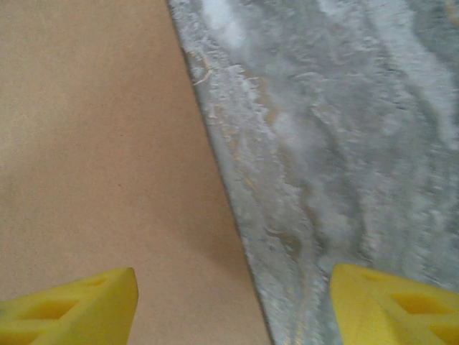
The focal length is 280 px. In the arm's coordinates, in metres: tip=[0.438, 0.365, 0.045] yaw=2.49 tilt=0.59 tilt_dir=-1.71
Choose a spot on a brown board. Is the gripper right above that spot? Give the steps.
Brown board: at (110, 183)
Spot straight below the gripper: (250, 262)
Gap right in the picture ~ -0.068 m
Gap up in the picture ~ 0.033 m
Picture right, in the arm's axes = (cos(yaw), sin(yaw)) = (cos(2.49), sin(2.49)) = (-0.795, 0.606)
Picture up, in the arm's axes = (-sin(yaw), cos(yaw)) = (-0.606, -0.795)
Move = gap right * picture right + gap up * picture up = -0.068 * (-0.795, 0.606) + 0.033 * (-0.606, -0.795) = (0.034, -0.067) m
New position = tip + move = (0.438, 0.365) + (0.034, -0.067) = (0.472, 0.298) m
Distance to move = sqrt(0.034**2 + (-0.067)**2) = 0.075 m
Lined up (within 0.02 m)? 0.075 >= 0.02, so no
